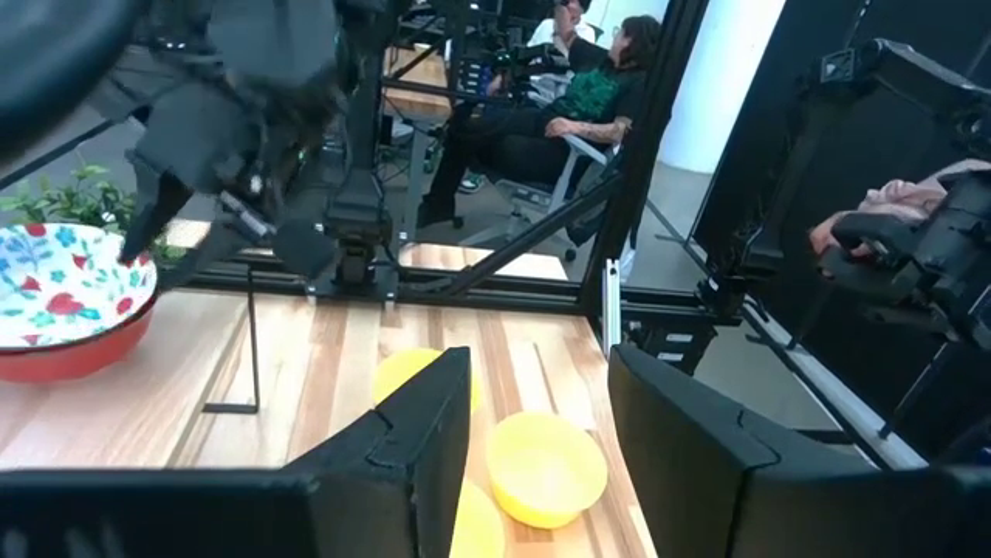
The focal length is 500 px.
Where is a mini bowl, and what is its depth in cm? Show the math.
Location: (548, 473)
Edges: (498, 425), (583, 510)
Apparent size = √((583 − 498)² + (510 − 425)²) = 120 px
Actual size ≈ 11.5 cm
Distance from the camera = focal length × actual size / apparent size = 500 × 11.5 / 120 = 47.9 cm
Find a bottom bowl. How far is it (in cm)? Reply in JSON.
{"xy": [59, 363], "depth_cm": 30.1}
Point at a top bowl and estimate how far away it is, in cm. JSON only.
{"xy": [73, 293], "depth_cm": 36.6}
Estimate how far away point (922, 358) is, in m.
1.927
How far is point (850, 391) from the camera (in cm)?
219.9
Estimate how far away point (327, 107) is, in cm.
31.6
